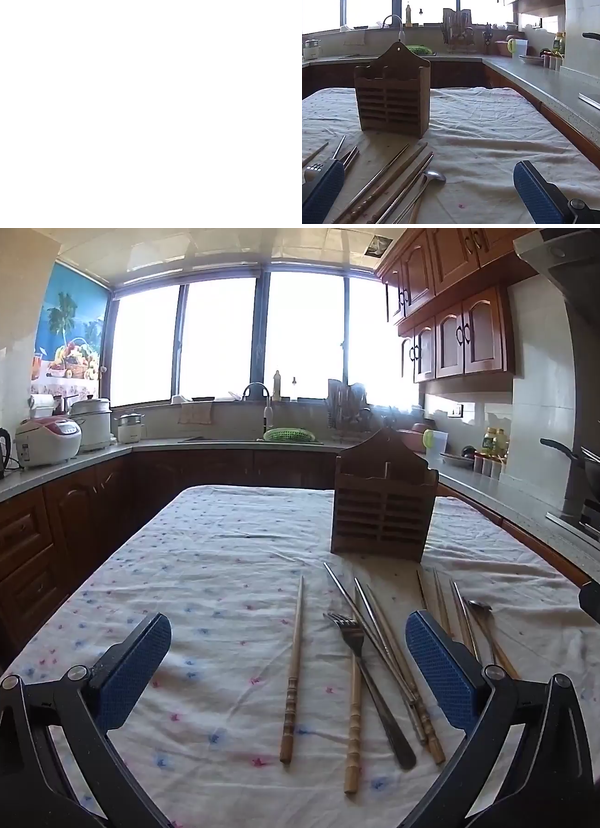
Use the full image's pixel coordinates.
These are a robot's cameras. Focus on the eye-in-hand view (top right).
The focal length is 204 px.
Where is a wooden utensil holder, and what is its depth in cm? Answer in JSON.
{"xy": [392, 93], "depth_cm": 39.5}
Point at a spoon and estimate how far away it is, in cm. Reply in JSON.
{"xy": [433, 176], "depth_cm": 27.7}
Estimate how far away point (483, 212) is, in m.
0.21
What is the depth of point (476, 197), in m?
0.24
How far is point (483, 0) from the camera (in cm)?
195.6
